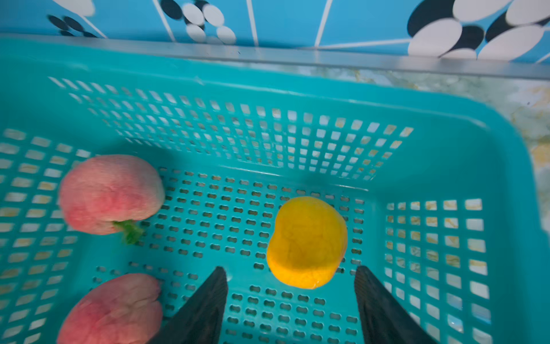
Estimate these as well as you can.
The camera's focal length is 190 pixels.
**Question:** The teal basket near <267, 89> and the yellow peach near <306, 242>: distance, in cm? Return JSON.
**Answer:** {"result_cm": 9.8}

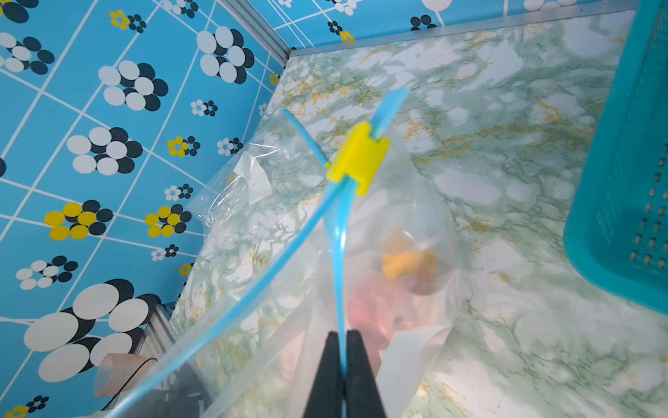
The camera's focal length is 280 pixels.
**Question:** Point <123, 95> and point <52, 65>: distance, in cm? Return JSON.
**Answer:** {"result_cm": 10.7}

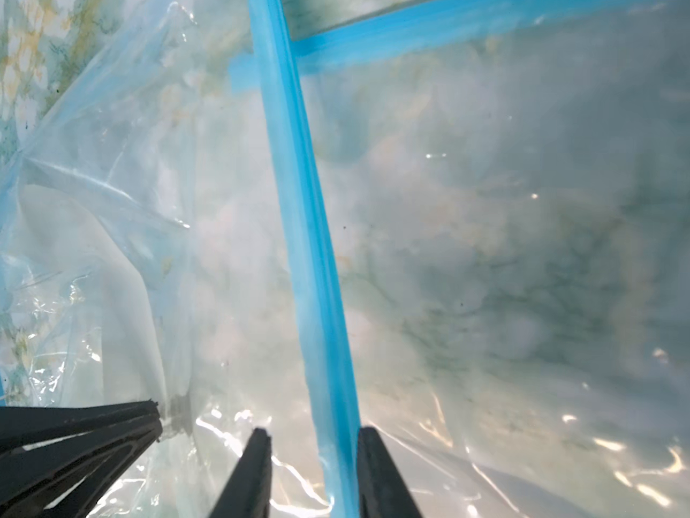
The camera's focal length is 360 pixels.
**Question:** Point <80, 157> and point <548, 454>: distance, in cm? Return JSON.
**Answer:** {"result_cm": 29.4}

